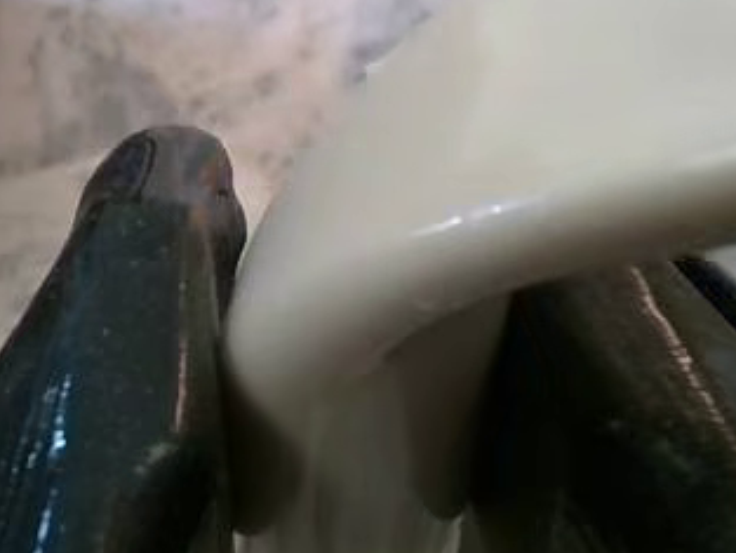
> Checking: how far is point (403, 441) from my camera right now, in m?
0.070
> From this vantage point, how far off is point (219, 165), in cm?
9.3
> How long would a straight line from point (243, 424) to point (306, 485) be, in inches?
0.3
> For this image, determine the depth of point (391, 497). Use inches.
3.0
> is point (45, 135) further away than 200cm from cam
no
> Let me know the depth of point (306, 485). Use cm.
7.1
